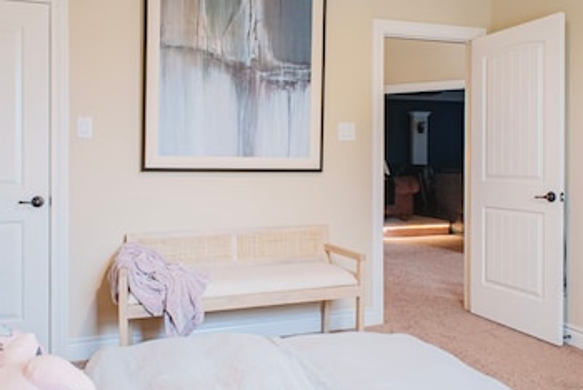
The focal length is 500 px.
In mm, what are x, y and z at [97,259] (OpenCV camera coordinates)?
(-1155, 378, 2942)

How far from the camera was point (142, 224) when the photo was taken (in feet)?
9.93

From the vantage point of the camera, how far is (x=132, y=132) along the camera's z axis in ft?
9.75

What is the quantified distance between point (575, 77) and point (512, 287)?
145 centimetres

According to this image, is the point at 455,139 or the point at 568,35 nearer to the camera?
the point at 568,35

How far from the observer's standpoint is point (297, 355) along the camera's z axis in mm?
1538

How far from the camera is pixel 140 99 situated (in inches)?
117

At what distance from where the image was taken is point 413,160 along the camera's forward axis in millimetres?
9407

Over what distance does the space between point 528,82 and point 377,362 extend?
2.59 meters

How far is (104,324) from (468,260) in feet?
8.88

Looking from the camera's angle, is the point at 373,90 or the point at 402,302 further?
the point at 402,302

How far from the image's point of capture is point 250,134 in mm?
3200

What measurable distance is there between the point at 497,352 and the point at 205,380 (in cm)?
237

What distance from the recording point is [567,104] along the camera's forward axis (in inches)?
131

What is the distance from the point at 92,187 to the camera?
291cm

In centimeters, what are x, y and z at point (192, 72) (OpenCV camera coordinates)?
(-61, -76, 304)

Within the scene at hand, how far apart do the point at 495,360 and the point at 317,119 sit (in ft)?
6.00

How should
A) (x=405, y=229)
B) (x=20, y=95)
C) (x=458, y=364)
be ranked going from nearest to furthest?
(x=458, y=364), (x=20, y=95), (x=405, y=229)

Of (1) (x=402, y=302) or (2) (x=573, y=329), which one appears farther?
(1) (x=402, y=302)

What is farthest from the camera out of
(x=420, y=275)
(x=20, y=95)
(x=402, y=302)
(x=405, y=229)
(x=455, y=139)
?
(x=455, y=139)

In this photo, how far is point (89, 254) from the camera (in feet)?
9.59

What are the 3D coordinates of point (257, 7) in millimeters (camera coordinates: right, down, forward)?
(-222, -1201, 3167)

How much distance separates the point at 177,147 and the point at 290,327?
1412mm
